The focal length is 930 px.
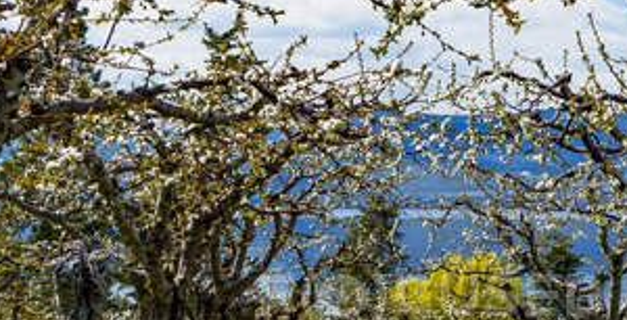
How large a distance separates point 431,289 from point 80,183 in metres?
31.6

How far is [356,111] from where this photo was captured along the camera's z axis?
11.1 metres

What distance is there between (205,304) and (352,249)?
6113 mm

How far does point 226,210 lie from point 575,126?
840 cm

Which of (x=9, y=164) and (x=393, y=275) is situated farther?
(x=393, y=275)

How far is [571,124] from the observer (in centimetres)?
1702

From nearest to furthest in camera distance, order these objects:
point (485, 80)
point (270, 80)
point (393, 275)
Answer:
point (270, 80)
point (485, 80)
point (393, 275)

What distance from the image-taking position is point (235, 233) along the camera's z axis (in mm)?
31398

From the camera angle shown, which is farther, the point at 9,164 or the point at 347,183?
the point at 347,183

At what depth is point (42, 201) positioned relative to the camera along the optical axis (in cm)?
2428

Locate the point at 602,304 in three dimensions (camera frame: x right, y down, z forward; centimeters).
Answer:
(972, 486, 3024)

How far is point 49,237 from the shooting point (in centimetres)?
3806

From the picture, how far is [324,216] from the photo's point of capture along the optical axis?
2585cm

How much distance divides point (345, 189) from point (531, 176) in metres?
5.24

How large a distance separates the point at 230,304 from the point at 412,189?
7746mm

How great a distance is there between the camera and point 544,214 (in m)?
24.2

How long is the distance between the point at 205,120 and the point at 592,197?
1410 centimetres

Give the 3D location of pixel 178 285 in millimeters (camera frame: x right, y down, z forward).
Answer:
(-3510, 3319, 25110)

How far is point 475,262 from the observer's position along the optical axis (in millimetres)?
35307

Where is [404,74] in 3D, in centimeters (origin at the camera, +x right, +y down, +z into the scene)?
(156, -147, 1583)

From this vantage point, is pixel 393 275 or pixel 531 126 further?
pixel 393 275

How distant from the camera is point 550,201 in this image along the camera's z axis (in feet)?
77.5

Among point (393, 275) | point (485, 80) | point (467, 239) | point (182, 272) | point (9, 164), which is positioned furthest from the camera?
point (393, 275)
